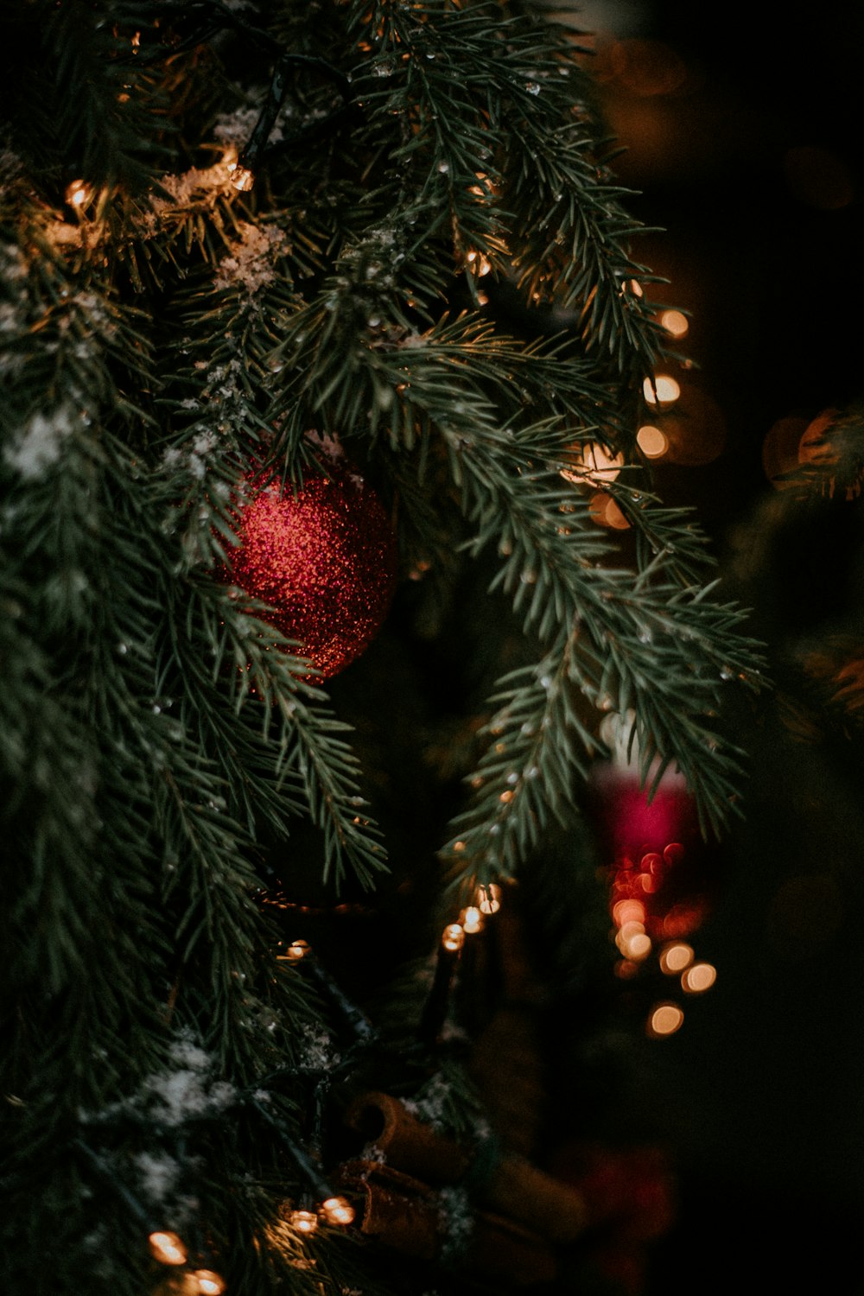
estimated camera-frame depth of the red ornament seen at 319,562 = 27.8 cm
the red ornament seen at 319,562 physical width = 5.8 cm
